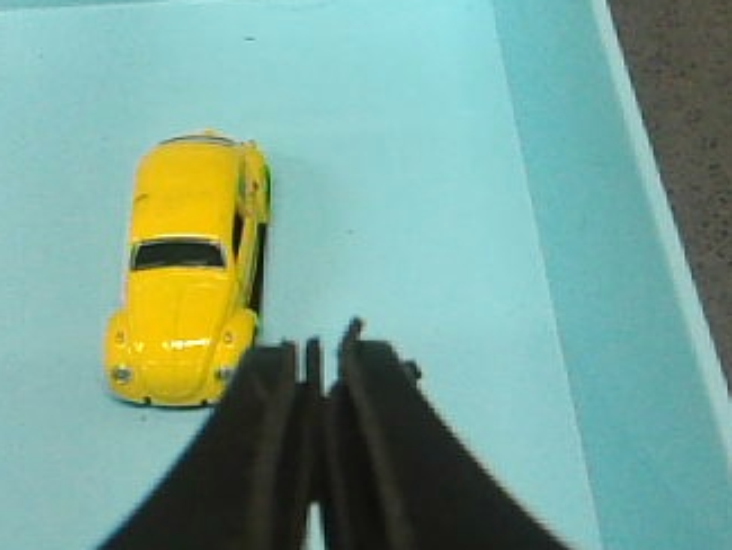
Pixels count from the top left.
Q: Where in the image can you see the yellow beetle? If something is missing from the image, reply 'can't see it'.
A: x=188, y=267
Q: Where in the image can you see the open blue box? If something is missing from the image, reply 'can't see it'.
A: x=586, y=75
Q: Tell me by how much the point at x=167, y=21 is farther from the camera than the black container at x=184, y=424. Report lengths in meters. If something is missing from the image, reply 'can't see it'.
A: can't see it
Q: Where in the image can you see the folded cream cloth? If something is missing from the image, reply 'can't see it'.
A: can't see it
